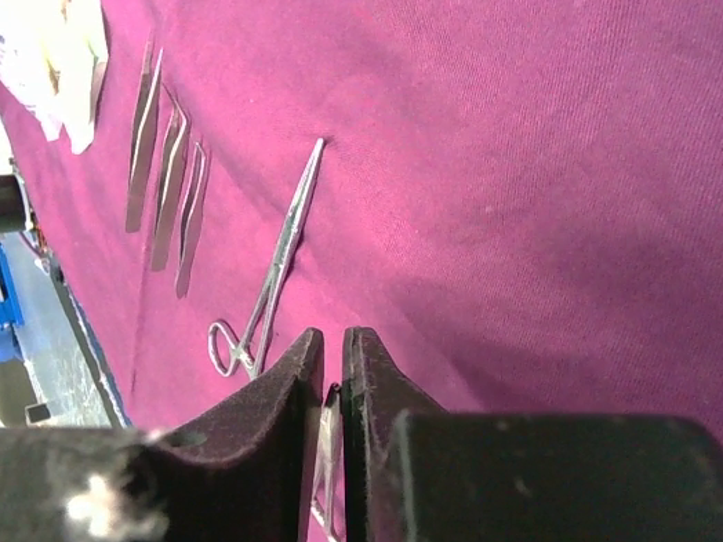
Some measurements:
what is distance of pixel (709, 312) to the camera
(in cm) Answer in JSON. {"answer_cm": 10.5}
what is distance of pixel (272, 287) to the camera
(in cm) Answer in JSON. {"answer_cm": 22.7}
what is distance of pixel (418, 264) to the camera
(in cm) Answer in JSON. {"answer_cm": 16.2}
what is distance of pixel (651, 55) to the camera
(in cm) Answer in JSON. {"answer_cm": 10.5}
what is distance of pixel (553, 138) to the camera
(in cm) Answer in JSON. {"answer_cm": 12.3}
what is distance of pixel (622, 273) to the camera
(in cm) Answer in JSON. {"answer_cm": 11.6}
